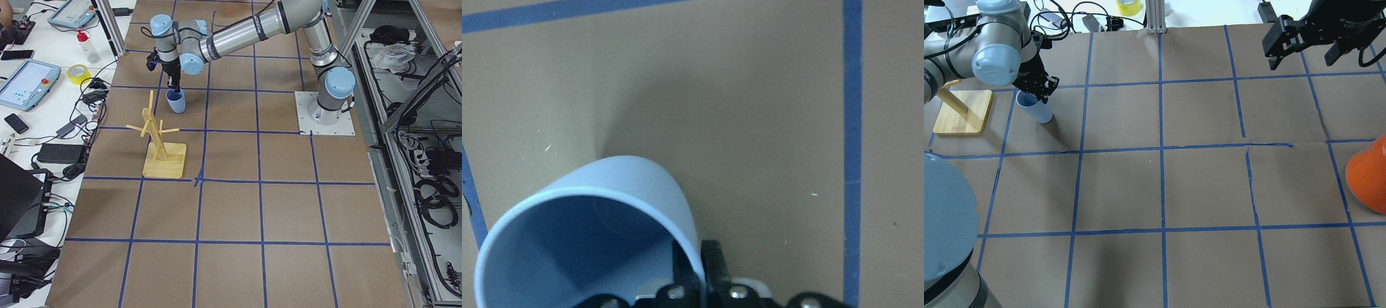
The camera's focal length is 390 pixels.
lateral move to align with the cup at <604, 212> - Left 5.3 cm
the cup at <604, 212> axial distance ahead of gripper - 8.1 cm
